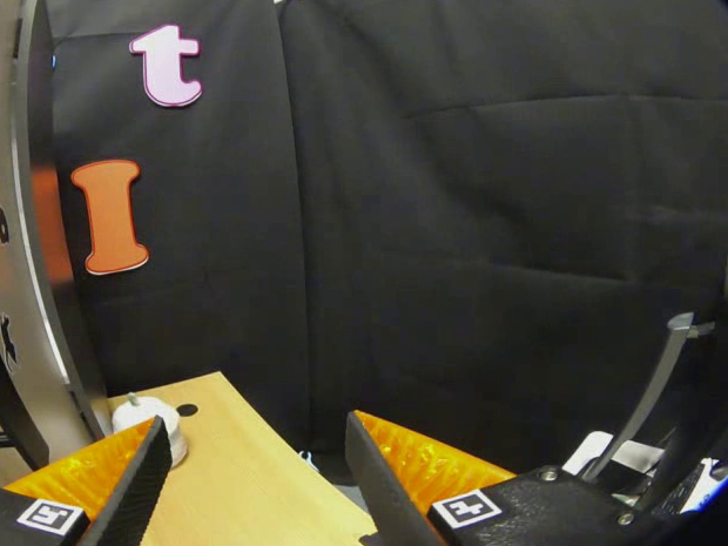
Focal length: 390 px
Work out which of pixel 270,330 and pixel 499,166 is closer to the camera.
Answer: pixel 499,166
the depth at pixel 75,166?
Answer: 66.7 centimeters
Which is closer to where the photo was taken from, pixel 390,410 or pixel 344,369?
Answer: pixel 390,410
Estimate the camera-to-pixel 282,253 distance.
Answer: 112.5 centimeters
